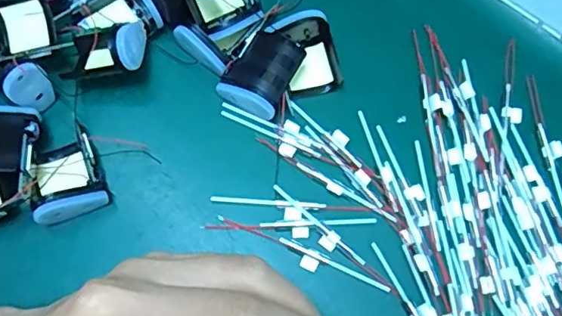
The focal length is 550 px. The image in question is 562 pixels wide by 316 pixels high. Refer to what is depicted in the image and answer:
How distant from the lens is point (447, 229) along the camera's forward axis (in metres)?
0.281

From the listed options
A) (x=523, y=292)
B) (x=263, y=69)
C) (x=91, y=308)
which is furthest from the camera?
(x=263, y=69)

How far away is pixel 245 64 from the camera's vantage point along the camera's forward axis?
0.301 metres

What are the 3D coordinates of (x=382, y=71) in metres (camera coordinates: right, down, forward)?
(0.058, -0.050, 0.314)

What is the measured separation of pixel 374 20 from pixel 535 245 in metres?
0.154

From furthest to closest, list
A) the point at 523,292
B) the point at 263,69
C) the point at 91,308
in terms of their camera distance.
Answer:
1. the point at 263,69
2. the point at 523,292
3. the point at 91,308

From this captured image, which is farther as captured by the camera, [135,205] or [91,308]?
[135,205]

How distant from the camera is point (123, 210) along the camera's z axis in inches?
11.42

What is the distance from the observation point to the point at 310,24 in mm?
309

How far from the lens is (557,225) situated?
283 mm

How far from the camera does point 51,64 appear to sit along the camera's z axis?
0.298m

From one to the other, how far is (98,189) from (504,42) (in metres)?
0.243

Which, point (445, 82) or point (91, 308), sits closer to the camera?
point (91, 308)

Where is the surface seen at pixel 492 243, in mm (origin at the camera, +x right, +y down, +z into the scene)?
(108, 43, 278)

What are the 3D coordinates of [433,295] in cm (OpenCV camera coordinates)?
(7.5, 6.8, 26.9)

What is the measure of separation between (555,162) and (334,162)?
0.120m

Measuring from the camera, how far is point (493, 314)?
0.267m

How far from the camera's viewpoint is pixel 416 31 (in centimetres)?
32.1

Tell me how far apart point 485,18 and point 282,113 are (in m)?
0.140

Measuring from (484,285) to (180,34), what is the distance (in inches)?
8.20

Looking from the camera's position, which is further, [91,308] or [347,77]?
[347,77]

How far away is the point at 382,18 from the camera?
32.4 centimetres
